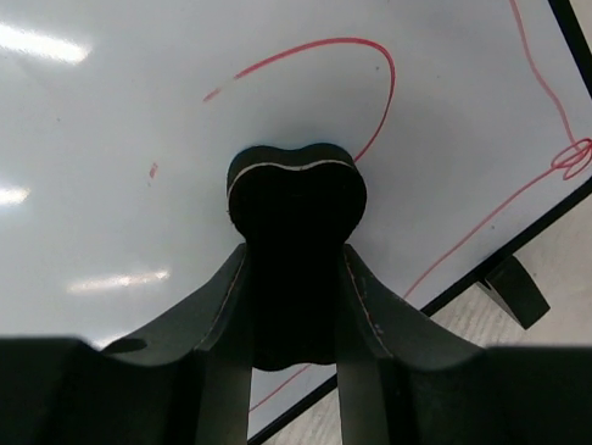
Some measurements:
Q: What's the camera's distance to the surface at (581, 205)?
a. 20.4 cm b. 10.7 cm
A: a
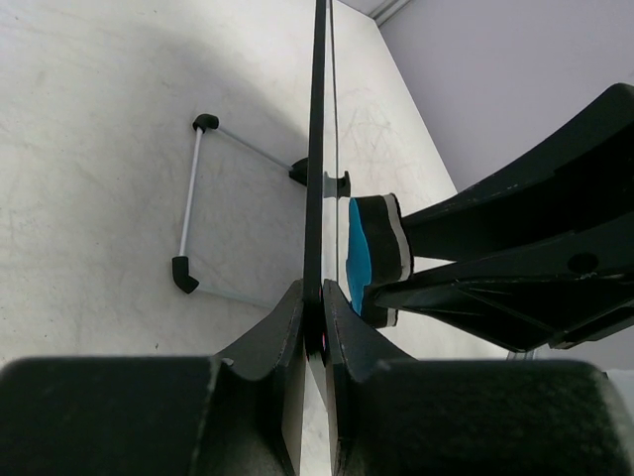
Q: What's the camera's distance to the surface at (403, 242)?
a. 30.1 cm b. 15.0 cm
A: b
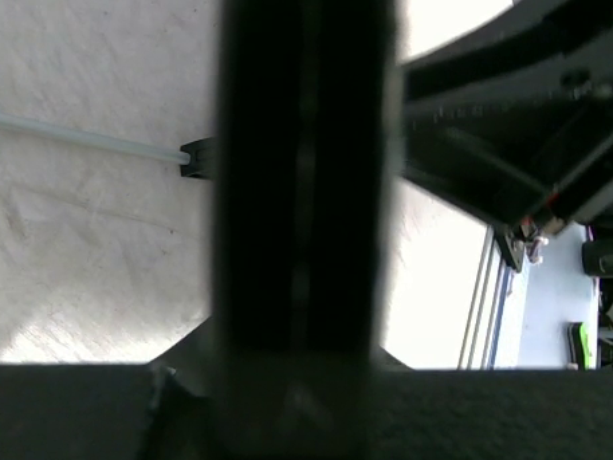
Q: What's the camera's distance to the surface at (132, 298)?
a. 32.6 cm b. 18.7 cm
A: b
